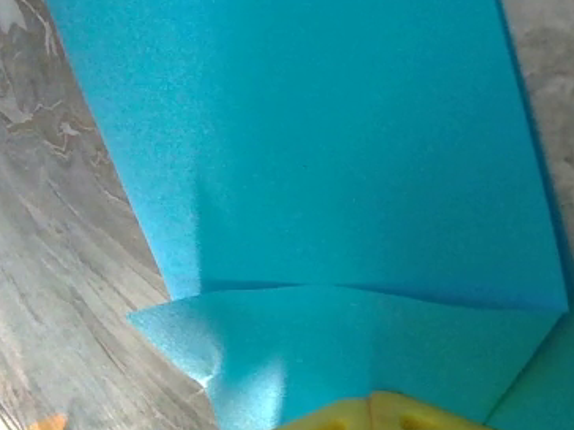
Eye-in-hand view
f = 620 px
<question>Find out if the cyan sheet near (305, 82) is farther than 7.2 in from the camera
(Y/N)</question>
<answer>N</answer>
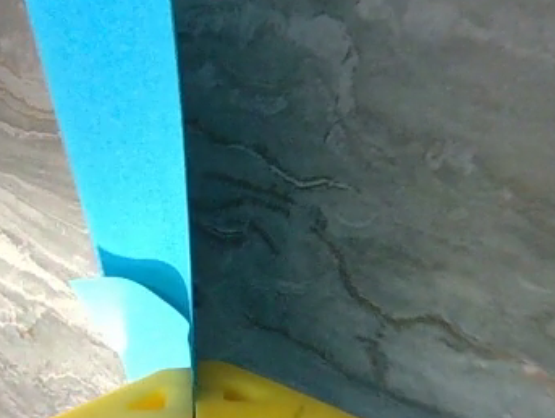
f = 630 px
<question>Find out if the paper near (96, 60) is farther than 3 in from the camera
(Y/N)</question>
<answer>Y</answer>
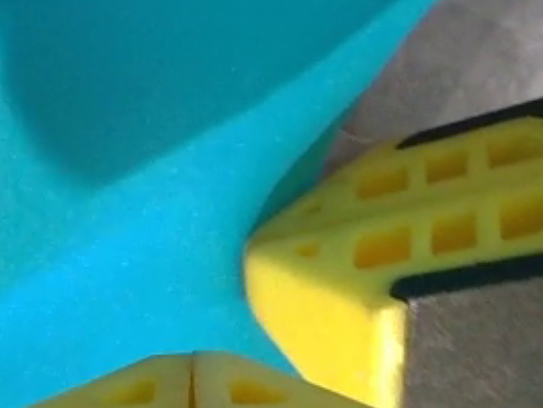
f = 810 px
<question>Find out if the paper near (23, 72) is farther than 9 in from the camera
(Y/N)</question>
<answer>N</answer>
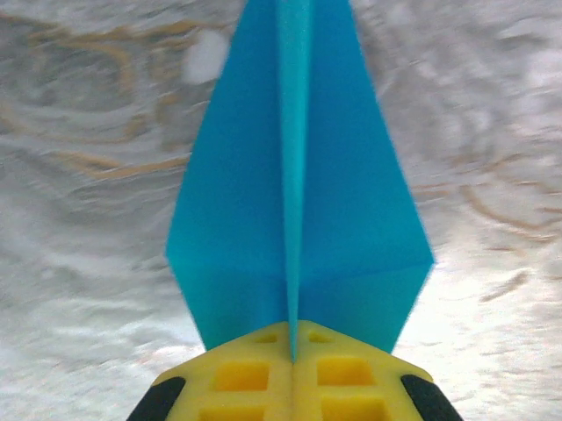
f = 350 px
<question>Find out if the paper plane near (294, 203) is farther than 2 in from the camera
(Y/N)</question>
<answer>Y</answer>
